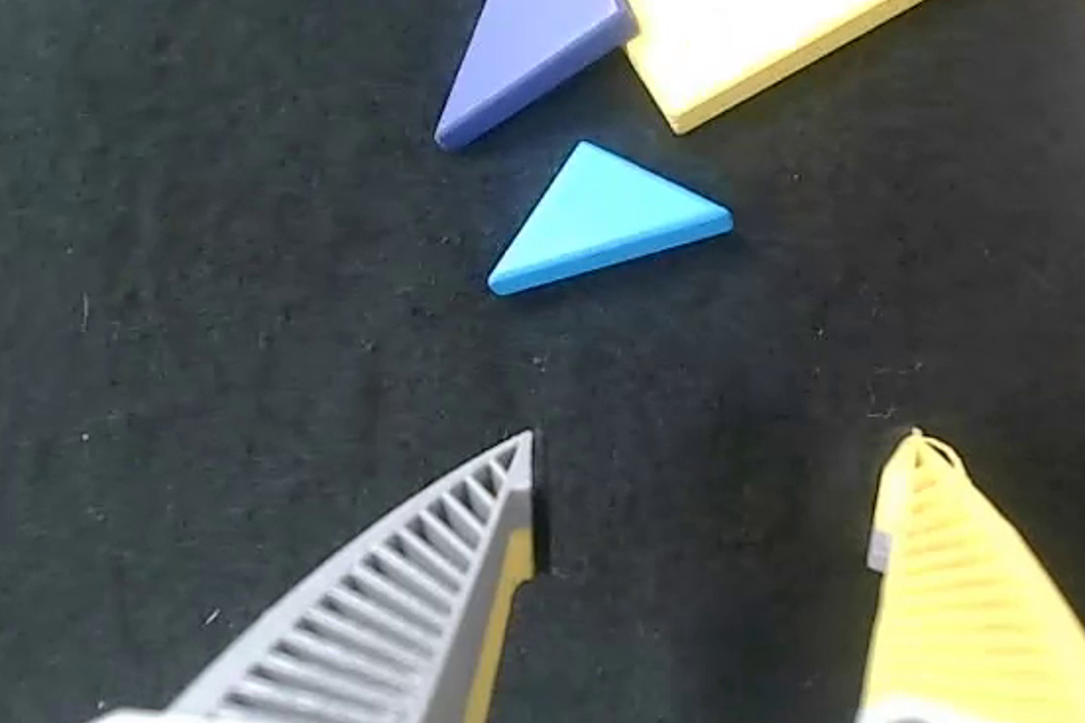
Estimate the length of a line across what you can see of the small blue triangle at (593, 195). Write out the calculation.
Real size ≈ 2.5 cm
Edges: (579, 144), (613, 263)
Size in the image = √((613 − 579)² + (263 − 144)²) = 124 px
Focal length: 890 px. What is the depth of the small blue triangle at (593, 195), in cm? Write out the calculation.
Distance = focal length × real size / size in the image = 890 × 2.5 / 124 = 17.9 cm
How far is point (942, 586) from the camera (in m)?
0.106
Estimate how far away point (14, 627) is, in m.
0.186
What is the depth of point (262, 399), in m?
0.187
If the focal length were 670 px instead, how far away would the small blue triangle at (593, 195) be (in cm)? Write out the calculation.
Distance = focal length × real size / size in the image = 670 × 2.5 / 124 = 13.5 cm
